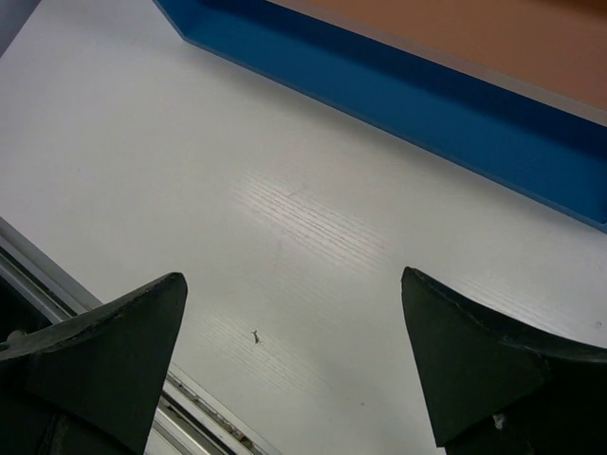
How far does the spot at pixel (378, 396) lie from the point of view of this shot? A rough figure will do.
Approx. 32 centimeters.

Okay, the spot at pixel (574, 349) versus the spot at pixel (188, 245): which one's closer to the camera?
The spot at pixel (574, 349).

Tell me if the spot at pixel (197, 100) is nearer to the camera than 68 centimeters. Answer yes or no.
Yes.

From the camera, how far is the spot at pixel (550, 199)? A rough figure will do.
Approx. 32 centimeters.

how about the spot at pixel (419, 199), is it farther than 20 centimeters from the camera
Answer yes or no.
Yes.

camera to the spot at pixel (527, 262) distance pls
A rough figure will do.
Approx. 32 centimeters.

